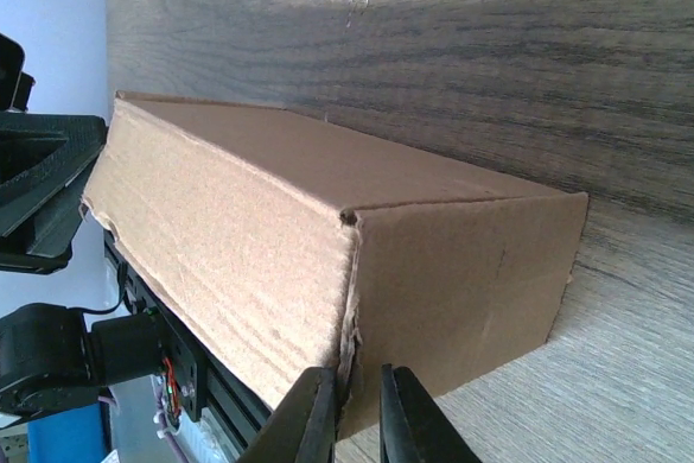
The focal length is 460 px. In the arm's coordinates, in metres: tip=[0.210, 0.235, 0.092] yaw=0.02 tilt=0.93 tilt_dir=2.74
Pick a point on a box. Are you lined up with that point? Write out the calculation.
Box: pixel (306, 242)
Going straight down, the gripper lands at: (429, 365)
Error right in the image ~ -0.008 m
Error up in the image ~ 0.030 m
Image right, in the arm's axes = (cos(yaw), sin(yaw)) = (cos(0.02), sin(0.02)) = (1.000, 0.020)
Image up, in the arm's axes = (-sin(yaw), cos(yaw)) = (-0.020, 1.000)
Move = error right * image right + error up * image up = -0.008 * (1.000, 0.020) + 0.030 * (-0.020, 1.000) = (-0.009, 0.030) m
New position = tip + move = (0.210, 0.235) + (-0.009, 0.030) = (0.201, 0.265) m
Length of the move = sqrt((-0.009)**2 + 0.030**2) = 0.031 m
Lined up (within 0.02 m)? 0.031 >= 0.02, so no
